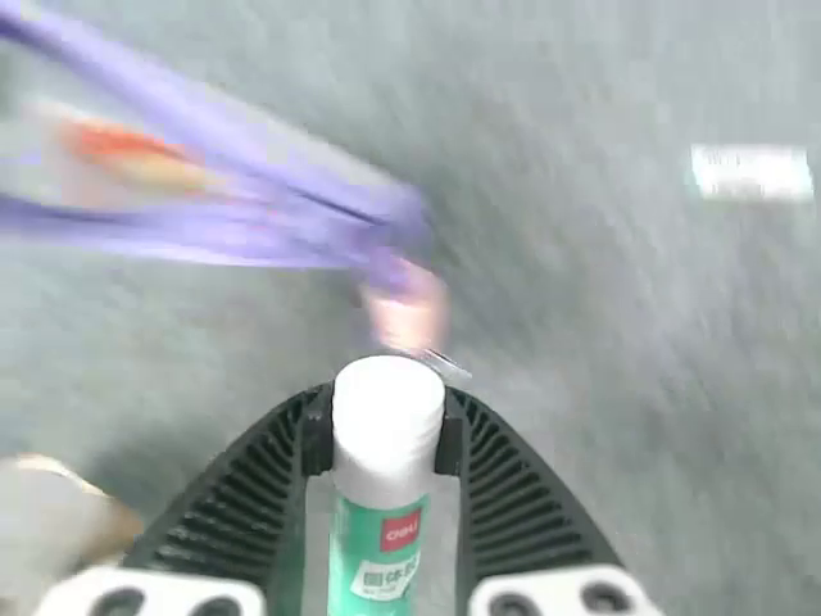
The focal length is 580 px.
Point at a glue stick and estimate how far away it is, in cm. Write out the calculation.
Location: (389, 398)
Opposite edges: (335, 485), (429, 487)
Span in the image = sqrt((429 - 335)**2 + (487 - 485)**2) = 94 px
Physical span ~ 2.0 cm
Distance from the camera = focal length * physical span / span in the image = 580 * 2.0 / 94 = 12.3 cm
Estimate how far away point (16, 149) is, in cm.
33.8
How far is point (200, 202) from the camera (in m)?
0.326
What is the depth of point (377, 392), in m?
0.121
